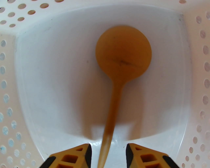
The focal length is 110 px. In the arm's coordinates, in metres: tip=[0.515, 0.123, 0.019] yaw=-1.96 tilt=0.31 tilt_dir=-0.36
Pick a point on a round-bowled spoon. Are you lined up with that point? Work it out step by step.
Round-bowled spoon: pixel (123, 54)
Spot straight below the gripper: (108, 141)
Error right in the image ≈ 0.011 m
Error up in the image ≈ 0.076 m
Image right, in the arm's axes = (cos(yaw), sin(yaw)) = (cos(-1.96), sin(-1.96)) = (-0.379, -0.925)
Image up, in the arm's axes = (-sin(yaw), cos(yaw)) = (0.925, -0.379)
Move = error right * image right + error up * image up = 0.011 * (-0.379, -0.925) + 0.076 * (0.925, -0.379) = (0.066, -0.039) m
Target = tip + move = (0.515, 0.123) + (0.066, -0.039) = (0.581, 0.084) m
Length of the move = sqrt(0.066^2 + (-0.039)^2) = 0.077 m
Lined up (within 0.02 m)? 0.077 >= 0.02, so no
